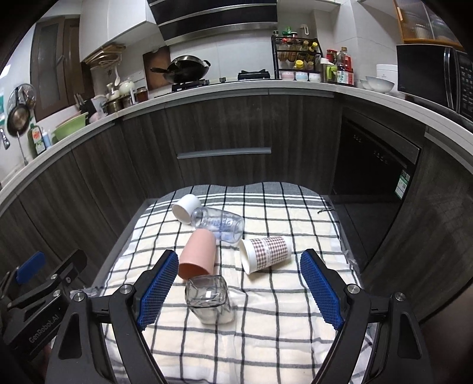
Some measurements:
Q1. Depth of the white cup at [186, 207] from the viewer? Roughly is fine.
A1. 46 centimetres

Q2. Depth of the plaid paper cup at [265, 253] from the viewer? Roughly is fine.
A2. 33 centimetres

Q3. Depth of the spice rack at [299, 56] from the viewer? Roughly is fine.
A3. 93 centimetres

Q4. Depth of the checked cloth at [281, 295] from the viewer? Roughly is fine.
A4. 31 centimetres

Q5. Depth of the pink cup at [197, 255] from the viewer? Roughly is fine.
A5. 33 centimetres

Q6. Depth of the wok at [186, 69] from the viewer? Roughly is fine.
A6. 90 centimetres

